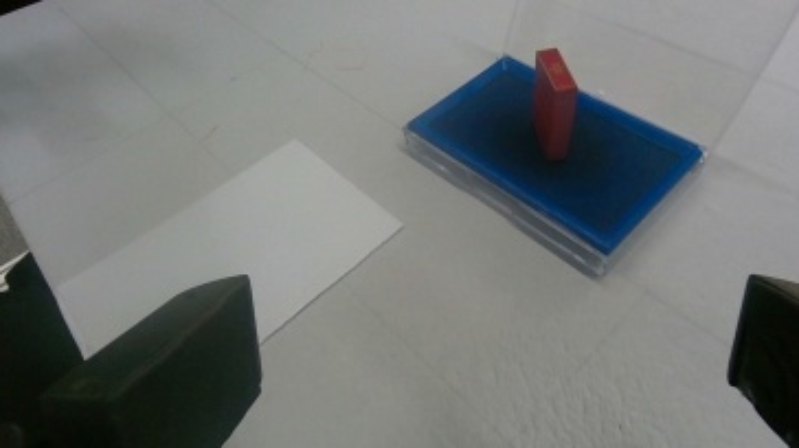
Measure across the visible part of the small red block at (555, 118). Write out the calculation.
Actual size ≈ 5.2 cm
Edge pixels: (555, 49), (555, 161)
Size in the image = 161 − 49 = 112 px
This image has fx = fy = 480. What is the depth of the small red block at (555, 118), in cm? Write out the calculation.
Distance = focal length × actual size ÷ size in the image = 480 × 5.2 ÷ 112 = 22.3 cm
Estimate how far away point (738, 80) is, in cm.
28.8
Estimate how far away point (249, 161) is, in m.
0.286
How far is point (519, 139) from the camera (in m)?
0.253
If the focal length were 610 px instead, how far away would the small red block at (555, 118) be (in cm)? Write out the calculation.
Distance = focal length × actual size ÷ size in the image = 610 × 5.2 ÷ 112 = 28.3 cm
